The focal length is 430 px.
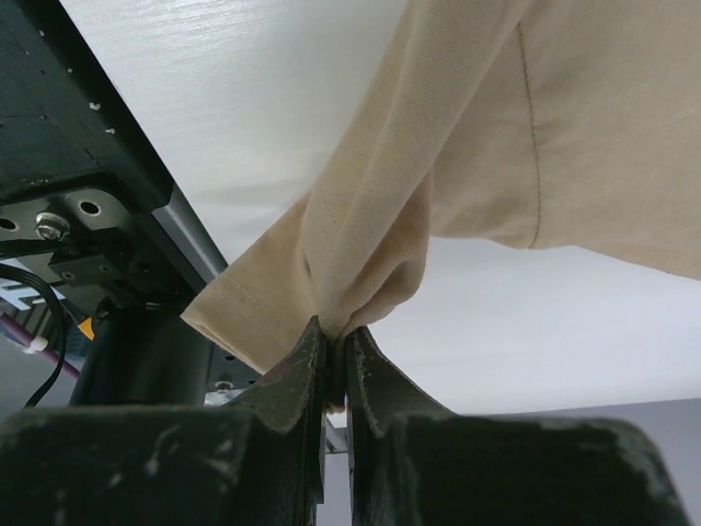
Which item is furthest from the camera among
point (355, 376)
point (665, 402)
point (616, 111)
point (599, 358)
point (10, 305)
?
point (665, 402)

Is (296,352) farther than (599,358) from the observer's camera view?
No

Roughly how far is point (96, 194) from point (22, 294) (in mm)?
115

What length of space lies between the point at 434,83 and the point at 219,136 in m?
0.088

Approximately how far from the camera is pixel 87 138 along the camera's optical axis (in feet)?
0.536

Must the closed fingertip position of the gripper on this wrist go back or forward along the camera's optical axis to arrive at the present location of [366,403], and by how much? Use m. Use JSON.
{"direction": "back", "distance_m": 0.073}

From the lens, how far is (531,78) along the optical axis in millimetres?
154

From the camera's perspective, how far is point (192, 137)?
0.547 ft

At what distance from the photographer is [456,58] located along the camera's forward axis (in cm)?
12.0

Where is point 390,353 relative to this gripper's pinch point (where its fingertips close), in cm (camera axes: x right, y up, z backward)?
(3.3, -4.3, -16.4)

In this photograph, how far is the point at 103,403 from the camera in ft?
0.629

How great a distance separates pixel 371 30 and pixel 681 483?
50.2 centimetres

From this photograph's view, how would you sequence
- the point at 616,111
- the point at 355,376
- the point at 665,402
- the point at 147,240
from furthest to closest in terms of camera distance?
the point at 665,402 > the point at 147,240 > the point at 616,111 > the point at 355,376

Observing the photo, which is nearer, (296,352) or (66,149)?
(296,352)

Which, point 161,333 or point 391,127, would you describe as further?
point 161,333

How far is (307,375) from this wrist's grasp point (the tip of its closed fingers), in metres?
0.057

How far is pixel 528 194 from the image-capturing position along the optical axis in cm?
19.0

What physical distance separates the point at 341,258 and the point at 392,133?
0.039m

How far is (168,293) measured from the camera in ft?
0.738

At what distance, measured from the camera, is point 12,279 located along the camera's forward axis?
22.2 cm

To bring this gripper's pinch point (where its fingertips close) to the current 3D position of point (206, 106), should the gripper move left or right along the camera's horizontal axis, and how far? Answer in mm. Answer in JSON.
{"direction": "left", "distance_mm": 49}

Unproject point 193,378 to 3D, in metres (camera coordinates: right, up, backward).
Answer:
(-0.080, -0.057, -0.217)

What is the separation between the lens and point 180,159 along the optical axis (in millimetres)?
175

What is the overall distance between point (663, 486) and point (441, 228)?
6.90 inches

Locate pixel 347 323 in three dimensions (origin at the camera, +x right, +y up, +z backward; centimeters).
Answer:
(-0.1, -1.7, -12.8)

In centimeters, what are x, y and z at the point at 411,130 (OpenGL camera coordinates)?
(1.7, 3.8, -12.1)

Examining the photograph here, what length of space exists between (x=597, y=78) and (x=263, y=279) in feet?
0.474
